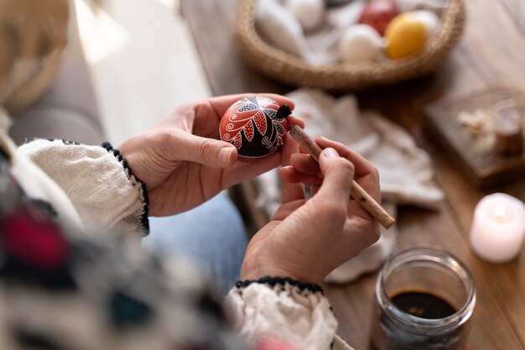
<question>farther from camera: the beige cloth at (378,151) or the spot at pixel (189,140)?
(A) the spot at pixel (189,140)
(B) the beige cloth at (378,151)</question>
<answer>(B) the beige cloth at (378,151)</answer>
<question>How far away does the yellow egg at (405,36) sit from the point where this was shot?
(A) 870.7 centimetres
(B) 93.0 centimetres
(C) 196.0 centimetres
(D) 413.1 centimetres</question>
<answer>(B) 93.0 centimetres</answer>
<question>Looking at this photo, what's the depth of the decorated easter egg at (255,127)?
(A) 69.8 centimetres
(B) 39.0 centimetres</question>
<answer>(A) 69.8 centimetres</answer>
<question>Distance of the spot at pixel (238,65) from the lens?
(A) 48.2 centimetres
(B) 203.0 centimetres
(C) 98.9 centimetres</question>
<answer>(C) 98.9 centimetres</answer>
